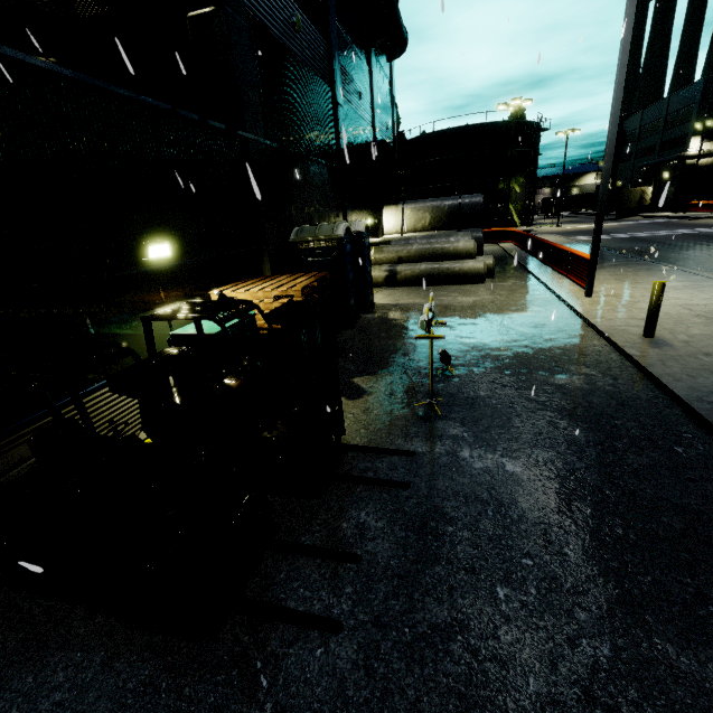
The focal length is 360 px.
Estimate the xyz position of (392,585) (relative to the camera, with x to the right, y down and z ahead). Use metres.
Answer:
(0.32, 2.04, 3.20)

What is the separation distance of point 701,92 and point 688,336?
58.6 m

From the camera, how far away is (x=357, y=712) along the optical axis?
7.87 ft

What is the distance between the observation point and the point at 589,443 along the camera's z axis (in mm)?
4786

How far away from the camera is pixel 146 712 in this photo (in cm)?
250

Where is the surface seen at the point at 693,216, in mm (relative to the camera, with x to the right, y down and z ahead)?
(35432, -14729, 37560)

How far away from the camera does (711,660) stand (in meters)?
2.49

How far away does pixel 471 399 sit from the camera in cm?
618

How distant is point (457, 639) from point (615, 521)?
210cm

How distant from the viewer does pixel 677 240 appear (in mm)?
23725

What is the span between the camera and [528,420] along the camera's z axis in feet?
17.8

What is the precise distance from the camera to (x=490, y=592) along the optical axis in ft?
10.0

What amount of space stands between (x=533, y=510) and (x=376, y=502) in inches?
66.4

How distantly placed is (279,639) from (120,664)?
1232mm

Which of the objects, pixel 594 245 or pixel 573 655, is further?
pixel 594 245

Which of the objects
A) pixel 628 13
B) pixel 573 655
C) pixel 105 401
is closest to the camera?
pixel 573 655

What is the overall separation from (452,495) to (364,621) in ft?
5.56

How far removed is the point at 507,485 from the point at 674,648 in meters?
1.81

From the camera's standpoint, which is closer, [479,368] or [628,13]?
[479,368]

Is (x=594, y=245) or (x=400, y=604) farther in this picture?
(x=594, y=245)

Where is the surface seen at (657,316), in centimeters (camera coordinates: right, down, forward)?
(630, -85, 748)

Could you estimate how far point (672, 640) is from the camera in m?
2.62

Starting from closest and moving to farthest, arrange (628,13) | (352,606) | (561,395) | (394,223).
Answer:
(352,606) < (561,395) < (628,13) < (394,223)
